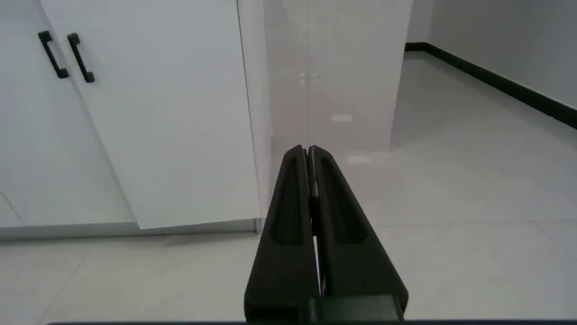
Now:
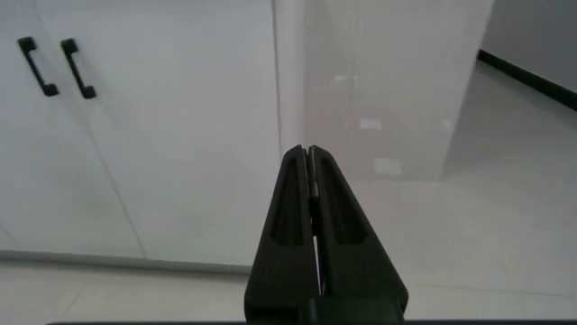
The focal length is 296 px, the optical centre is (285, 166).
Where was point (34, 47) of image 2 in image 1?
[51, 39]
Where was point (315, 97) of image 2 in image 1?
[281, 85]
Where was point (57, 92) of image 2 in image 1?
[67, 75]
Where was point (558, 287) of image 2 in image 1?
[479, 221]
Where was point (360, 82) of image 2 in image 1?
[318, 71]
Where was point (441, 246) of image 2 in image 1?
[392, 201]
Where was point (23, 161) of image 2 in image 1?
[34, 138]
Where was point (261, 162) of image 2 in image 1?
[237, 123]
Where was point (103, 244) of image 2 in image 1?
[102, 213]
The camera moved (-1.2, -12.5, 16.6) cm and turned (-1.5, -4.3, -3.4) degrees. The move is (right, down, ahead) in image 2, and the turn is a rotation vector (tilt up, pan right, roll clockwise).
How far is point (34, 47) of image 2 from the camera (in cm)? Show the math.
Match in image 1: (51, 39)
Lens distortion: small
Corrected for the turn = (51, 39) rotated by (1.5, 4.3, 3.4) degrees = (90, 24)
Parallax in x = 90 - 34 = 56 px
Pixels from centre = 90 - 285 = -195 px
Depth = (focal length * move right - pixels from centre * move ahead) / parallax = (296 * (-1.2) - (-195) * 16.6) / 56 = (-355.2 - (-3237)) / 56 = 2881.8 / 56 = 51.5 cm
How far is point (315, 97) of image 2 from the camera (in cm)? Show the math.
Match in image 1: (281, 85)
Lens distortion: small
Corrected for the turn = (281, 85) rotated by (1.5, 4.3, 3.4) degrees = (308, 77)
Parallax in y = 77 - 97 = -20 px
Pixels from centre = 77 - 166 = -89 px
Depth = (focal length * move down - pixels from centre * move ahead) / parallax = (296 * (-12.5) - (-89) * 16.6) / (-20) = (-3700 - (-1477.4)) / (-20) = -2222.6 / (-20) = 111.1 cm
